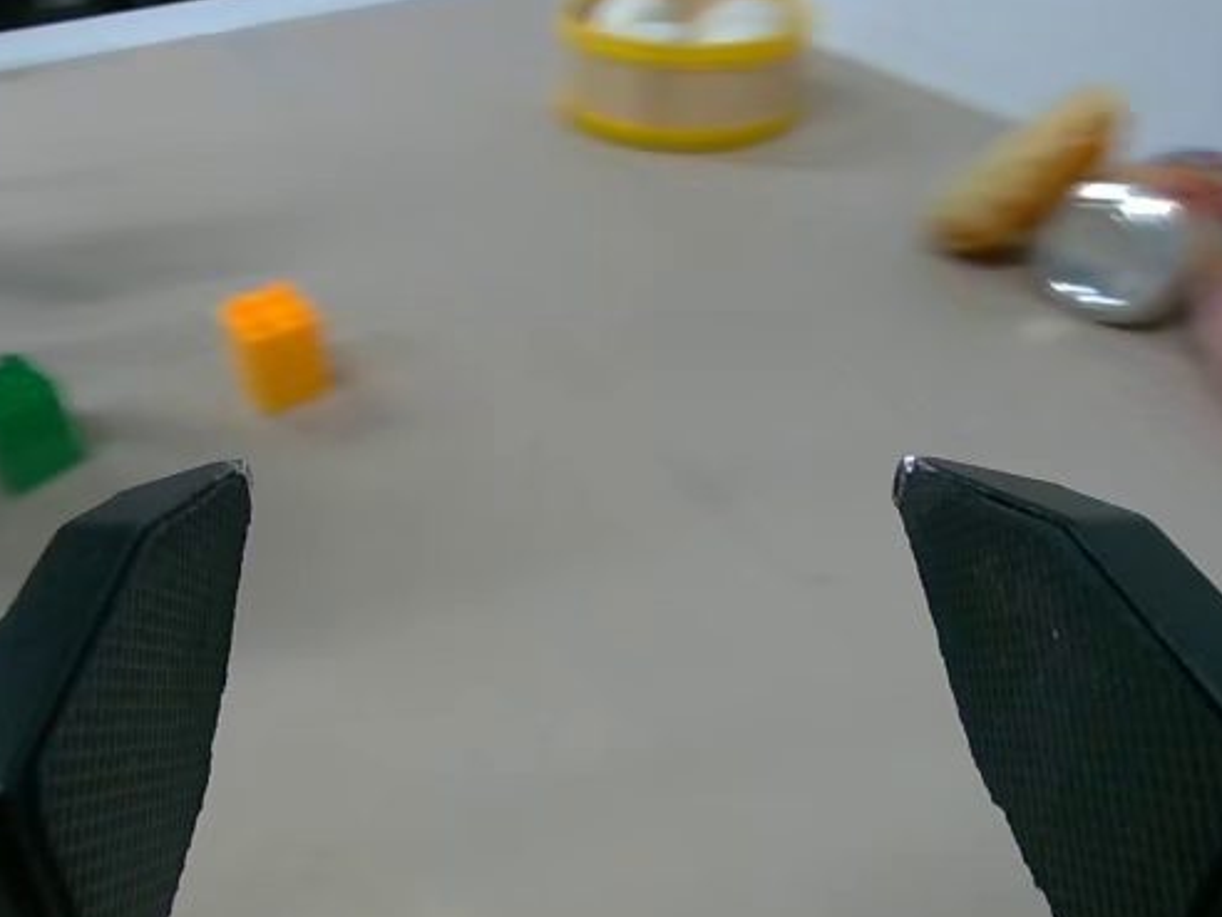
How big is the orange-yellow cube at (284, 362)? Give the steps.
Real size ≈ 4.7 cm
Endpoints: (260, 290), (298, 403)
Size in pixels = sqrt((298 - 260)^2 + (403 - 290)^2) = 119 px
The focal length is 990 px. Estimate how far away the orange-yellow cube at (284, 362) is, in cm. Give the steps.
Distance from the camera = focal length * real size / size in pixels = 990 * 4.7 / 119 = 39.1 cm
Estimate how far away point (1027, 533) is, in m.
0.08
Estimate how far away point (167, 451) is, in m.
0.38
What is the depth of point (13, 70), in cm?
76.1
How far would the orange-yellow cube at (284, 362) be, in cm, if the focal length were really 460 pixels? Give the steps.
Distance from the camera = focal length * real size / size in pixels = 460 * 4.7 / 119 = 18.2 cm
